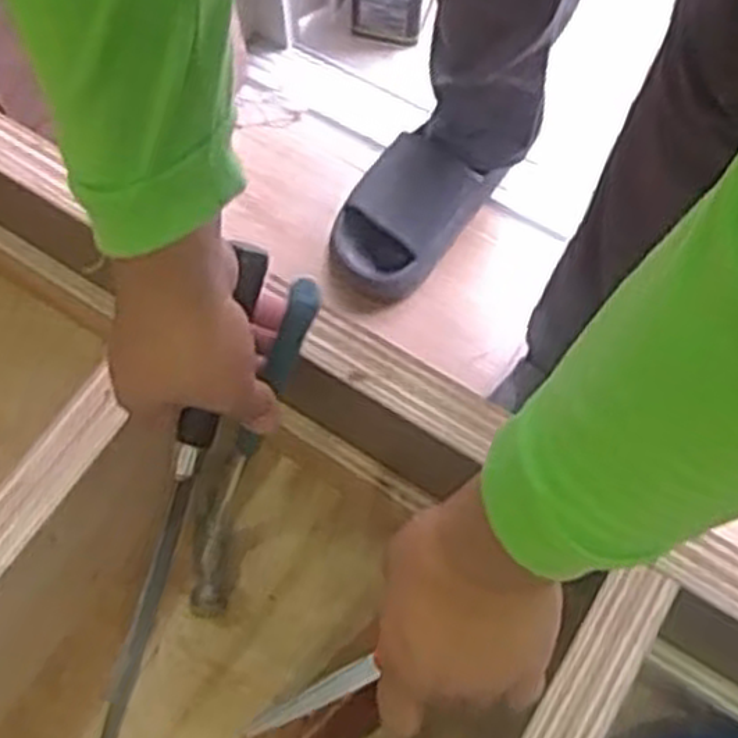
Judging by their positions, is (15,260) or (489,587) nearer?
(489,587)

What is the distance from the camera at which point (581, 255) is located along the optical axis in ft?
2.665

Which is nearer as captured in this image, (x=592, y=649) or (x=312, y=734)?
(x=592, y=649)

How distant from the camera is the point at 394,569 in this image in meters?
0.491

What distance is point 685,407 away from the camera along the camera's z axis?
0.307 m

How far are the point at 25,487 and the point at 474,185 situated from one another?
0.611m

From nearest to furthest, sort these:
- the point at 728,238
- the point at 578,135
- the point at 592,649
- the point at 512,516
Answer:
the point at 728,238 → the point at 512,516 → the point at 592,649 → the point at 578,135

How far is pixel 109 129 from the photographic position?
38.1 cm

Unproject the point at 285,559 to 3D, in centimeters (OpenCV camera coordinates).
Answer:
(-5.8, 13.1, 68.2)

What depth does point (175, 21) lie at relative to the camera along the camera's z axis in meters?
0.360

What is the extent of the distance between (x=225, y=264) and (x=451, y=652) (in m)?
0.211

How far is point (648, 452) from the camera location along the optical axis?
32.9 cm

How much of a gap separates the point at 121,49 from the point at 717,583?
0.403m

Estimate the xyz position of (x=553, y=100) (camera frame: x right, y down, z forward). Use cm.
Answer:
(18.2, -26.4, 97.8)

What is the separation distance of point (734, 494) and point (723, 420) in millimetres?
36

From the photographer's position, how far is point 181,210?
1.324 ft

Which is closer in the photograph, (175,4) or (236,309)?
(175,4)

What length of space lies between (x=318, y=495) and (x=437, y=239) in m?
0.388

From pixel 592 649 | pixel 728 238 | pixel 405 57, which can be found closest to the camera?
pixel 728 238

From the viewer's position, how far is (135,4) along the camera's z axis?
0.350 m

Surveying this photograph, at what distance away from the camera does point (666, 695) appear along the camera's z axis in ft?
2.120

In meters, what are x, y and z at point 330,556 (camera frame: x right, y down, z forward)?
(-0.027, 0.128, 0.679)

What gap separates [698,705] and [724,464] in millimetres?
386
